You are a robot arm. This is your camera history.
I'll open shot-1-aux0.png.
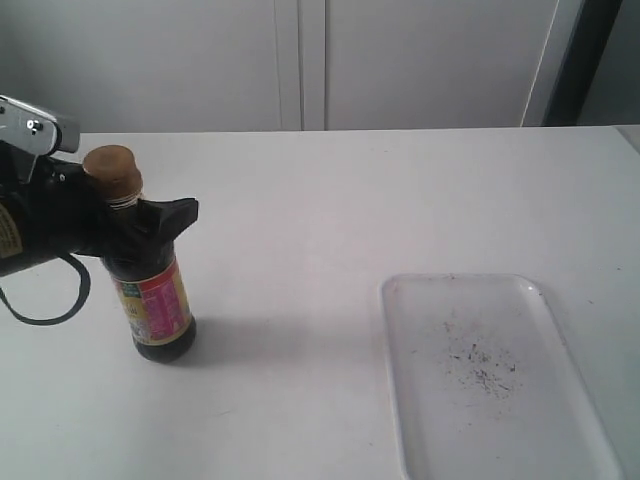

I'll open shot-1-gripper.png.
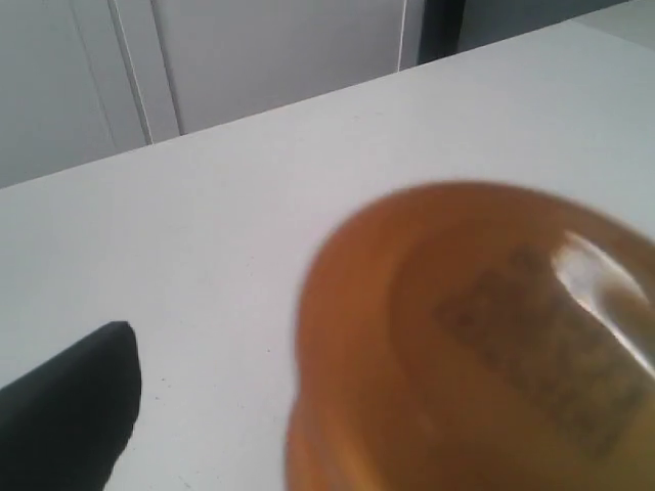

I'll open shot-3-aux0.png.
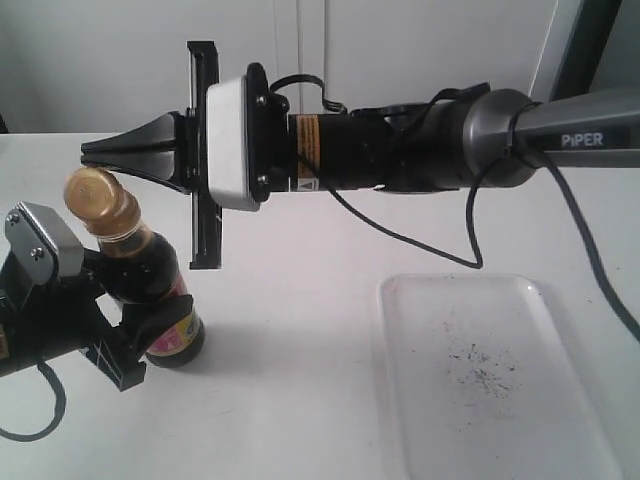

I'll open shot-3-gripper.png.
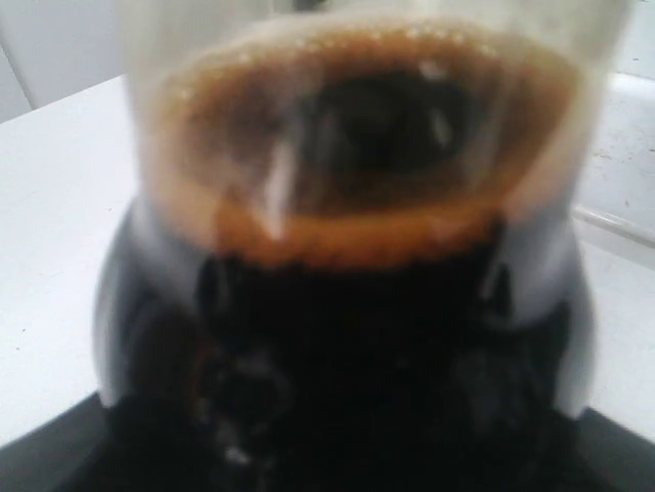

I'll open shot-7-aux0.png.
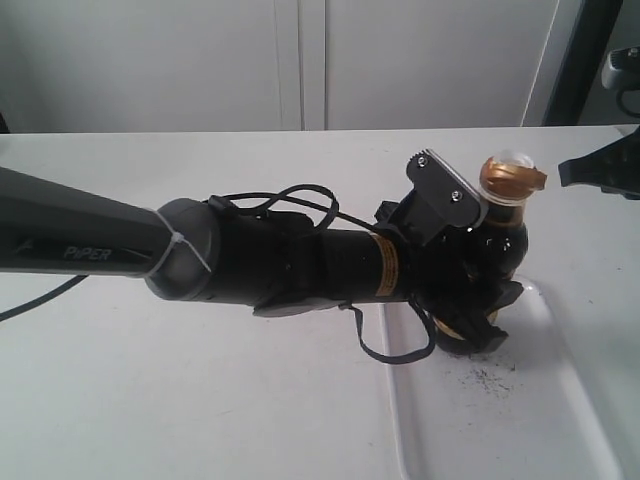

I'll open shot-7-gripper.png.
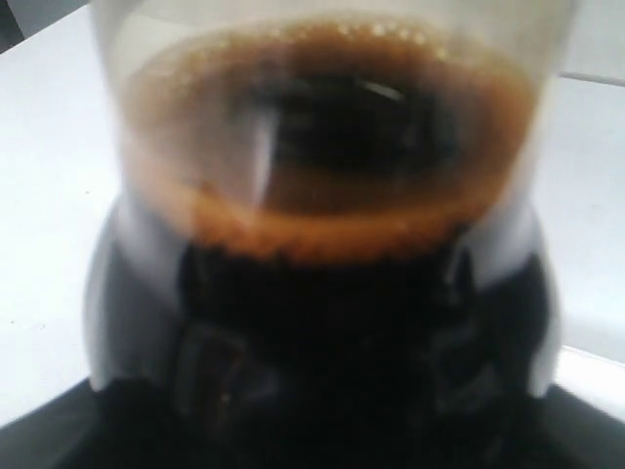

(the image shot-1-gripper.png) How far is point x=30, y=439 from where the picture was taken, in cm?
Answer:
The camera is 7.9 cm from point x=30, y=439.
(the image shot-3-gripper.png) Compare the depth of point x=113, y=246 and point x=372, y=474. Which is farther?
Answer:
Point x=113, y=246.
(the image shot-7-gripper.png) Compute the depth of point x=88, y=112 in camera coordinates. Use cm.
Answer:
It's 44.9 cm away.
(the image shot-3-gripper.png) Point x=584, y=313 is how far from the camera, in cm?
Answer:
The depth is 25.8 cm.
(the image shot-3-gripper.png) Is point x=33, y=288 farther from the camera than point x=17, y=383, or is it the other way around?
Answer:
I'd go with point x=33, y=288.
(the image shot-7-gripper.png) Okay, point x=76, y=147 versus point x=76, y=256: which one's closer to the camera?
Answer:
The closer one is point x=76, y=256.
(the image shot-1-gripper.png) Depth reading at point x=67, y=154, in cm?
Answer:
99.6 cm from the camera.
